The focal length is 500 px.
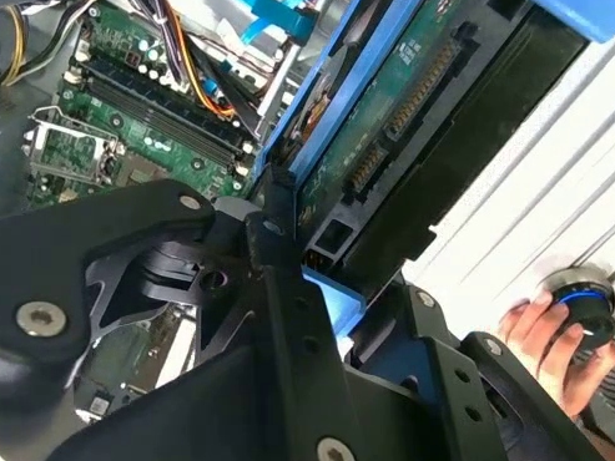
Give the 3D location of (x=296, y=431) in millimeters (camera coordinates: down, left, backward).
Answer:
(27, 2, -66)

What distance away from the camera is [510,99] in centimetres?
10.5

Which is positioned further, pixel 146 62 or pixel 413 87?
pixel 146 62

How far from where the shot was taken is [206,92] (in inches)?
14.02

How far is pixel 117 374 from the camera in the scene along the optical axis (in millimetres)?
414

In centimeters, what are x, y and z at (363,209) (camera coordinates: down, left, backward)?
(-0.5, -1.4, -12.1)

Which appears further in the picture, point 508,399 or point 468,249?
point 468,249

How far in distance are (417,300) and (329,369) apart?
0.179 feet

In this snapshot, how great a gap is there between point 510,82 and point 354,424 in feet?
0.248

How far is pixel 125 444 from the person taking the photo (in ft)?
0.200

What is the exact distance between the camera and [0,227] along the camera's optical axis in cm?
7.8

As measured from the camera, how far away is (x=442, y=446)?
0.263 feet

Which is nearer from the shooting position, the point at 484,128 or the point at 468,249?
the point at 484,128

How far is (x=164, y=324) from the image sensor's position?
19.12 inches

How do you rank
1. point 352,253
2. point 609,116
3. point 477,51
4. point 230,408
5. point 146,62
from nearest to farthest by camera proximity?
point 230,408 → point 477,51 → point 352,253 → point 146,62 → point 609,116

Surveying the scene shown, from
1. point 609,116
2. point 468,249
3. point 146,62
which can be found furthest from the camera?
point 468,249

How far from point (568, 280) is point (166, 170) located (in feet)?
1.262

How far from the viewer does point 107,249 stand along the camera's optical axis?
0.284 ft

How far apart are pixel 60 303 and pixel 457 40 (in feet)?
0.295

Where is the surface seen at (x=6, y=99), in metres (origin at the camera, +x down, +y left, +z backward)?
(-0.103, 0.235, -0.377)

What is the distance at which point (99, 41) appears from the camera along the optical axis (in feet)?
1.244

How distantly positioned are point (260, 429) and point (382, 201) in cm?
6.5

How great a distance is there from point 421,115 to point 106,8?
0.343 m
